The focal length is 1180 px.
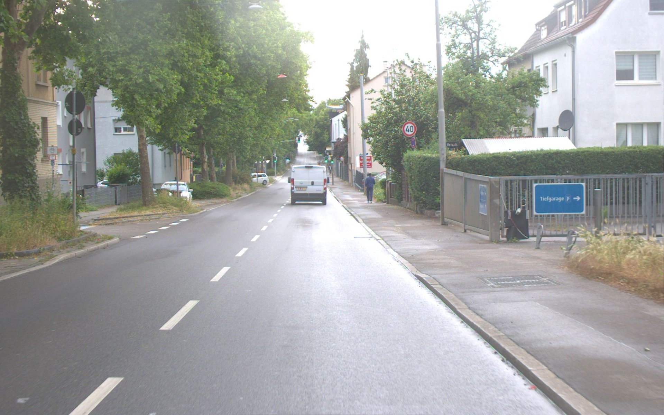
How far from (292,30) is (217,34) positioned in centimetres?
2755

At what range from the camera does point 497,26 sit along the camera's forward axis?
162 ft

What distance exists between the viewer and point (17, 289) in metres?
16.9

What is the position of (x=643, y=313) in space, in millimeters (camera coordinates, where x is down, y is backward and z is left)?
(1202, -12990, -3438)

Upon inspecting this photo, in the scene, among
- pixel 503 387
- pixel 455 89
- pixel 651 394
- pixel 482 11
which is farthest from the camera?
pixel 482 11

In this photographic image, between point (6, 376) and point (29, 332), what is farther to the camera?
point (29, 332)

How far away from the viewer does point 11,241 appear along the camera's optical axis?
76.8ft

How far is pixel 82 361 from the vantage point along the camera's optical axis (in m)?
10.3

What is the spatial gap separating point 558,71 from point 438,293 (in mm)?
39460

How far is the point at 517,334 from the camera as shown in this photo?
37.7 feet

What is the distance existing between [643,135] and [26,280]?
34.6m

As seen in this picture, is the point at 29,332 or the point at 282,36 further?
the point at 282,36

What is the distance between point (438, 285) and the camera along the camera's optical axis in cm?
1712

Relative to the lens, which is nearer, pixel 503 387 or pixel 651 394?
pixel 651 394

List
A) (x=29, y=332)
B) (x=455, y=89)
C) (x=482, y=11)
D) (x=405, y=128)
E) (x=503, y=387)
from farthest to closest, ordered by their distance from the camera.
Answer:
1. (x=405, y=128)
2. (x=482, y=11)
3. (x=455, y=89)
4. (x=29, y=332)
5. (x=503, y=387)

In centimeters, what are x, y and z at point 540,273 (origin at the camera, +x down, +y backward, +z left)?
(107, -1803, -320)

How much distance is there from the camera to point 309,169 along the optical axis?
2604 inches

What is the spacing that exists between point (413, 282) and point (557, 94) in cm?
3681

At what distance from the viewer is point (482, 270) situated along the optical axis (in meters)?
19.6

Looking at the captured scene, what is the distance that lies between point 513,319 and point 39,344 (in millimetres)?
4940

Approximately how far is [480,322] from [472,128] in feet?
121

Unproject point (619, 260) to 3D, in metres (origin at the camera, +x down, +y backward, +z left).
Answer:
(0.79, -16.62, -4.07)

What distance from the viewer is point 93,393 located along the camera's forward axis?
865cm
